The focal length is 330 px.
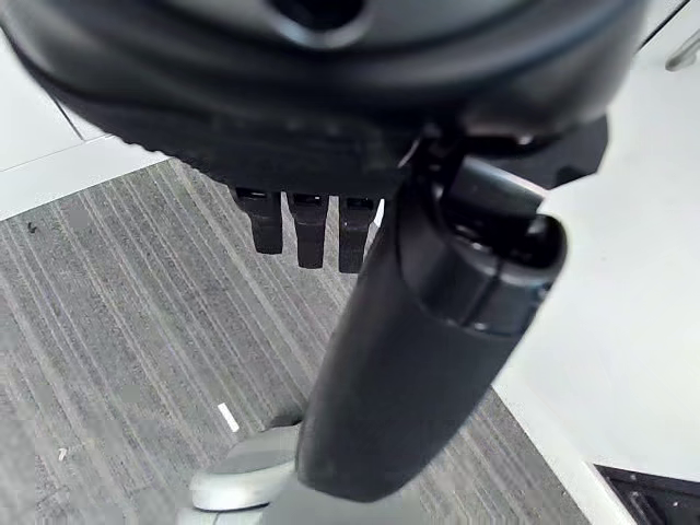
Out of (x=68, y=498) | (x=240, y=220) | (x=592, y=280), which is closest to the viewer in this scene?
(x=592, y=280)

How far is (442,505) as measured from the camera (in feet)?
1.935

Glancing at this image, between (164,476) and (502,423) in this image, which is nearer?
(164,476)

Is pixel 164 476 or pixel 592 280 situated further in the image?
pixel 164 476

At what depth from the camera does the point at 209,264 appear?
1.879 feet

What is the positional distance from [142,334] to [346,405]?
559mm

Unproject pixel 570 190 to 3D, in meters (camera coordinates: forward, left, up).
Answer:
(0.320, -0.199, 0.082)

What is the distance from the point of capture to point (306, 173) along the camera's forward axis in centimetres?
6.7

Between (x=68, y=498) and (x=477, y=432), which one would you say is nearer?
(x=68, y=498)

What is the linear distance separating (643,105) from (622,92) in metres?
0.018

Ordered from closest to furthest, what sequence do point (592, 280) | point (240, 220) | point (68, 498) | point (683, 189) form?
point (683, 189) < point (592, 280) < point (68, 498) < point (240, 220)

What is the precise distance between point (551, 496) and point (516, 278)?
2.541 ft

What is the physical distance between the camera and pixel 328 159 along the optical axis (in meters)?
0.061

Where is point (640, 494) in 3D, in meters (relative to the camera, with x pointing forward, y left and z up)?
(0.478, -0.405, -0.321)

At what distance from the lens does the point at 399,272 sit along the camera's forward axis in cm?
6.0

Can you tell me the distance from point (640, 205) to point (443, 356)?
313 millimetres

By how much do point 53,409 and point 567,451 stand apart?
32.29 inches

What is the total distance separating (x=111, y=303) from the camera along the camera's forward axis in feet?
1.694

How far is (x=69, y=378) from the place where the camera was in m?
0.474

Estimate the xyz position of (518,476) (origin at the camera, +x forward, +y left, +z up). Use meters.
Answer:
(0.625, -0.291, -0.379)

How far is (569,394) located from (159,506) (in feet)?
2.001

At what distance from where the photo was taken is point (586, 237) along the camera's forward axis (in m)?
0.334

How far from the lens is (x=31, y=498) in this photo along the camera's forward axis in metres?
0.423
